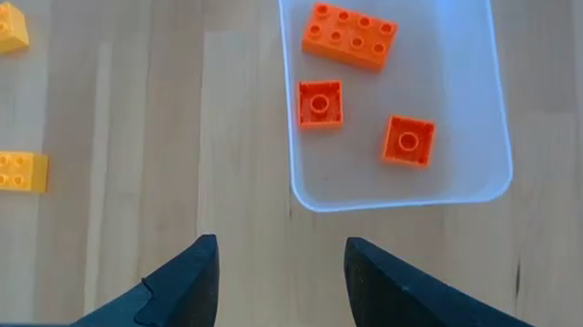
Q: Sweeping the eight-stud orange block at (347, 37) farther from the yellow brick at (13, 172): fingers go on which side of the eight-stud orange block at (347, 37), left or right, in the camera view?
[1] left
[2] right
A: [1] left
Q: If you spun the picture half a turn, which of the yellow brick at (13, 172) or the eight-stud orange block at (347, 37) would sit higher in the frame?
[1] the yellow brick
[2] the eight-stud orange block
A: [1] the yellow brick
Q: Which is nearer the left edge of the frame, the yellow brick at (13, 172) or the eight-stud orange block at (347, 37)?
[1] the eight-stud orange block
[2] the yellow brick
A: [2] the yellow brick
